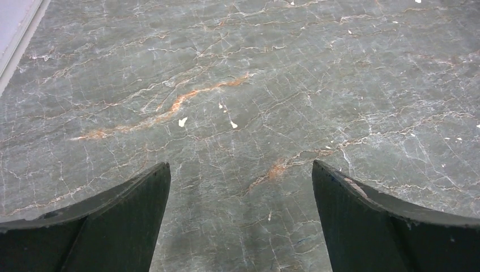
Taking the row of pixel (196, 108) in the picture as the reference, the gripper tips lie below it.
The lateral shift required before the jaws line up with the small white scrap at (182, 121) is 54 mm left.
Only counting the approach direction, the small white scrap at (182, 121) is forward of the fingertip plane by 74 mm.
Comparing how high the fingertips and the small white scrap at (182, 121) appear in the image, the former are lower.
